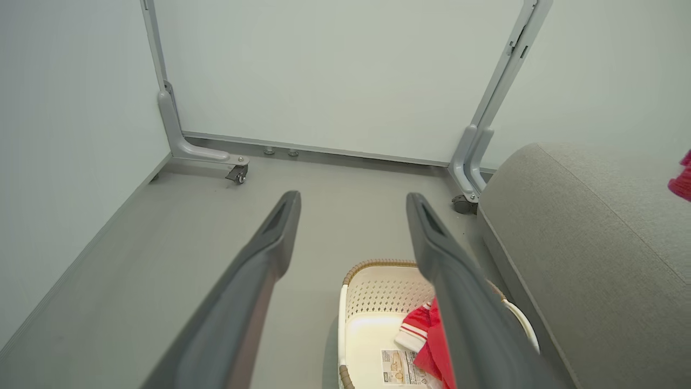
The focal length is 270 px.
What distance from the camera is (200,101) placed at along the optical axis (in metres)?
0.786

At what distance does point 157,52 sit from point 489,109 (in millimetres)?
985

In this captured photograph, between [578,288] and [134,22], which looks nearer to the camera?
[578,288]

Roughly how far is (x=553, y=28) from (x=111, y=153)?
3.737 feet

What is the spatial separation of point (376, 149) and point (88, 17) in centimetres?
76.0

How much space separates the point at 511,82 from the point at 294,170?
74.8 centimetres

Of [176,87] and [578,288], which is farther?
[176,87]

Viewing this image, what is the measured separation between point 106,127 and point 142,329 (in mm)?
386

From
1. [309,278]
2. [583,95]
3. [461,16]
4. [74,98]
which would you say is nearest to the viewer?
[74,98]

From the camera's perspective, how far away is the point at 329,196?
83.6 cm

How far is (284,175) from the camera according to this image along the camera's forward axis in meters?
0.879

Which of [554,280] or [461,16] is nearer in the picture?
[554,280]

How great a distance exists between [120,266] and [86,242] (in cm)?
11.1

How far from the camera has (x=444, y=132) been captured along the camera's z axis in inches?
35.43

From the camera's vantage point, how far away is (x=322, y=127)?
865mm

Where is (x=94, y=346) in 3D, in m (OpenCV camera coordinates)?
(-0.436, 0.278, 0.428)

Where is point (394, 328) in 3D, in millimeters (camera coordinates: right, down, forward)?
(99, 288, 531)

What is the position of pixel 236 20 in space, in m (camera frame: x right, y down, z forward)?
(-0.281, -0.428, 0.665)

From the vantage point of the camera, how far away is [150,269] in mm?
554

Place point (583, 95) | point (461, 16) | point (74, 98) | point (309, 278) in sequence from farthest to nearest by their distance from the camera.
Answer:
point (583, 95) → point (461, 16) → point (309, 278) → point (74, 98)

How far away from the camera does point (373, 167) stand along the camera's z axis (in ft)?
3.298

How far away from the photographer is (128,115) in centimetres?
54.3

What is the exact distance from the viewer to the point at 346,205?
0.816 metres
